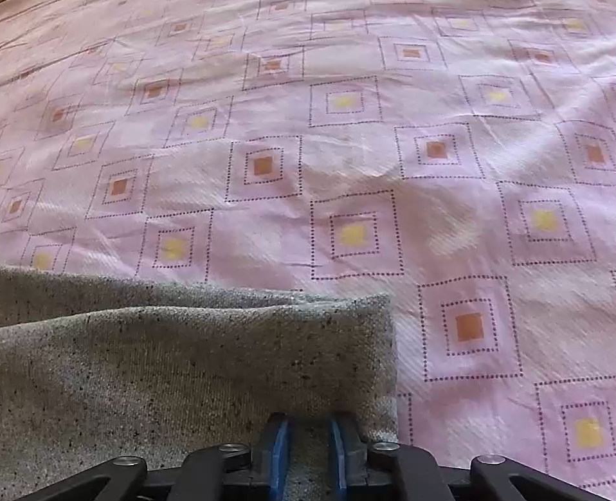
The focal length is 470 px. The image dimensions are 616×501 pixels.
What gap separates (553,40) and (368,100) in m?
0.13

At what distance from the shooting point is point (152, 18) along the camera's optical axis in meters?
0.35

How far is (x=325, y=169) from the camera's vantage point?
210 millimetres

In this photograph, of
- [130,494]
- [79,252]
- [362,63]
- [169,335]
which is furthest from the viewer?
[362,63]

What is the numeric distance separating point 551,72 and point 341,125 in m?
0.12

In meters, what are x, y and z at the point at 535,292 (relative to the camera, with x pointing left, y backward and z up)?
(-0.083, -0.160, -0.013)

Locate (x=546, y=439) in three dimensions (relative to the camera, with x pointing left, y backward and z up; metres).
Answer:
(-0.078, -0.131, -0.059)

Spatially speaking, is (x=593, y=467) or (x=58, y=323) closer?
(x=593, y=467)

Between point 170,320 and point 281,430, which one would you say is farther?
point 170,320

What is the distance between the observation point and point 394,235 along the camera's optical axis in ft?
0.61

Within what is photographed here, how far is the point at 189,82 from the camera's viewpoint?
0.909 ft

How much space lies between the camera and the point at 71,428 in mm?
140

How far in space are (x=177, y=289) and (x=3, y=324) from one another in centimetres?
10.2

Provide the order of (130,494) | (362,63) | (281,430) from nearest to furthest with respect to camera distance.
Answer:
1. (130,494)
2. (281,430)
3. (362,63)

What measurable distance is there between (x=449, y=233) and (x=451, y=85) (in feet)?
0.32

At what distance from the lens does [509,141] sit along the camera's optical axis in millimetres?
202

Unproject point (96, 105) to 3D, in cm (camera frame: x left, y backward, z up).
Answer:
(14.2, -29.0, 10.2)

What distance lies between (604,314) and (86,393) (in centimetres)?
18.5

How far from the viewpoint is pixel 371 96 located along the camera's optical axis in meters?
0.23

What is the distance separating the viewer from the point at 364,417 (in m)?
0.12

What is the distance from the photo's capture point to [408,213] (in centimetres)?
18.9

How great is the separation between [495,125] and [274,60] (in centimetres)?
13.4
